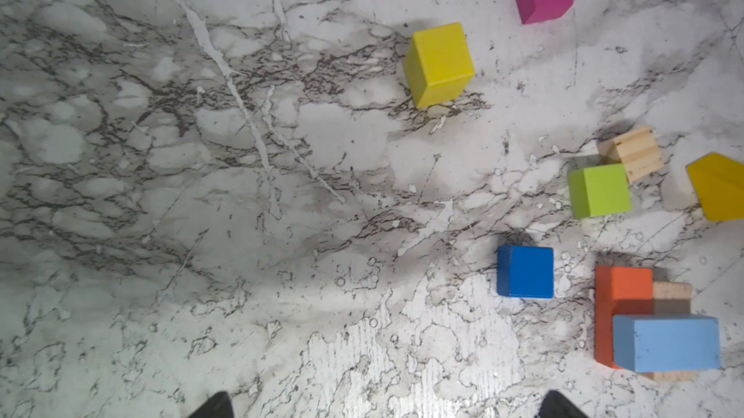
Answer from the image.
### Using pixel coordinates with the origin at the top-left corner, does the yellow cube at (x=438, y=64) have a larger x value than the tan block at (x=632, y=150)?
[A] no
[B] yes
A

### After mirroring the image top-to-bottom, on which side of the gripper, right or left, would the tan block at (x=632, y=150) sit?
[A] left
[B] right
B

### In Hebrew reading order, which of the orange block at (x=622, y=283) or the yellow cube at (x=438, y=64) would be read first?
[A] the yellow cube
[B] the orange block
B

### In a vertically flipped version of this photo, is the small blue wooden cube at (x=522, y=264) on the right or left?
[A] right
[B] left
A

### Treated as a south-up map, would the tan block at (x=632, y=150) lie to the north of the small blue wooden cube at (x=522, y=264)?
[A] yes
[B] no
B

### If the wrist turned the camera away from the small blue wooden cube at (x=522, y=264), would it be turning left or right?
[A] left
[B] right
A

